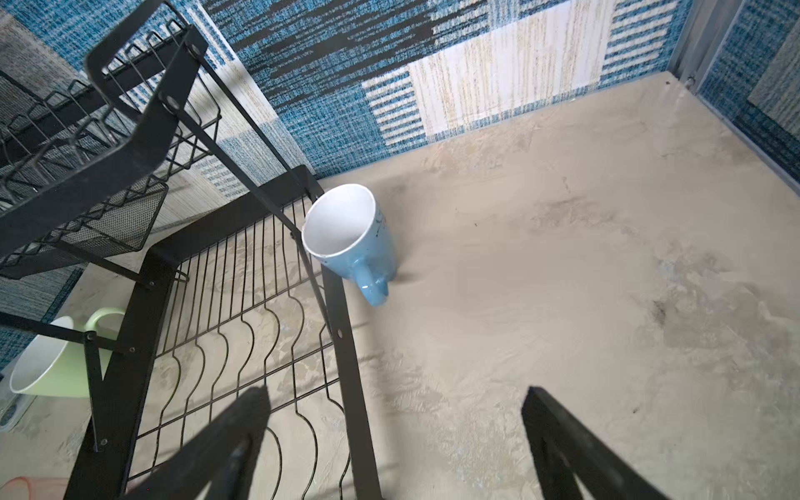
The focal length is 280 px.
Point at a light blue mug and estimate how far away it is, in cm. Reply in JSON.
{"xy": [346, 231], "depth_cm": 32.4}
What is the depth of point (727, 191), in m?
0.273
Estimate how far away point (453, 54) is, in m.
0.378
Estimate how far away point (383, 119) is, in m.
0.448
